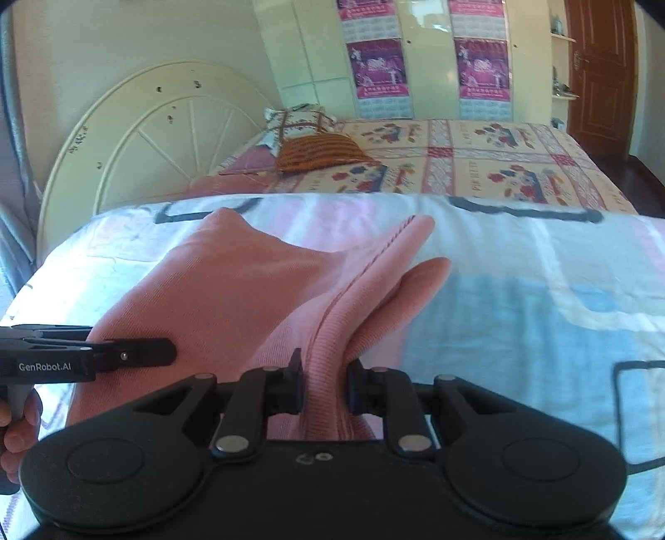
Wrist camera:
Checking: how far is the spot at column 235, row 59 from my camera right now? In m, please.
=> ~1.487 m.
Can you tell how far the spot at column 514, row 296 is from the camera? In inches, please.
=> ~10.6 in.
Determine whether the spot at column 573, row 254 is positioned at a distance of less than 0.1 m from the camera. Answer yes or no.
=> No.
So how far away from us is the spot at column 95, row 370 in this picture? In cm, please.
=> ~13.8 cm.
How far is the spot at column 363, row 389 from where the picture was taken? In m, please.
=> ~0.094 m.
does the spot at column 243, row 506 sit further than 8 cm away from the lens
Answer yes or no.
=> No.
